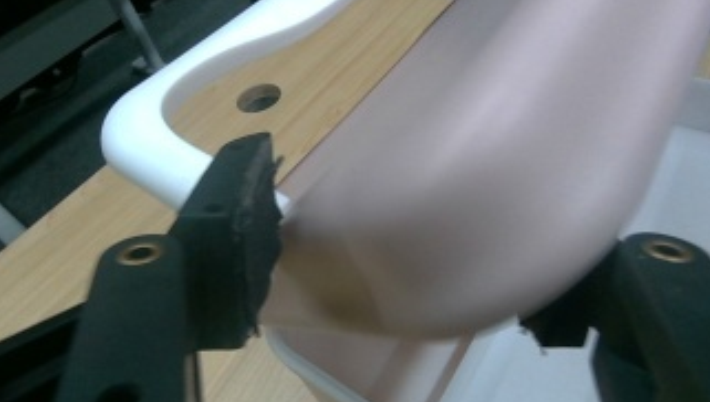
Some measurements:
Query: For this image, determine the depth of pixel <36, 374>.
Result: Roughly 6.6 centimeters.
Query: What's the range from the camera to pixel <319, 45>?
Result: About 56.7 centimeters.
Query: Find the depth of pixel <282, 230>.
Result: That's 10.2 centimeters.
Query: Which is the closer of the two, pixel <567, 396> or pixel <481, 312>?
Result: Pixel <481, 312>, by the look of it.
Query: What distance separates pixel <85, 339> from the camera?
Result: Somewhere near 5.8 centimeters.
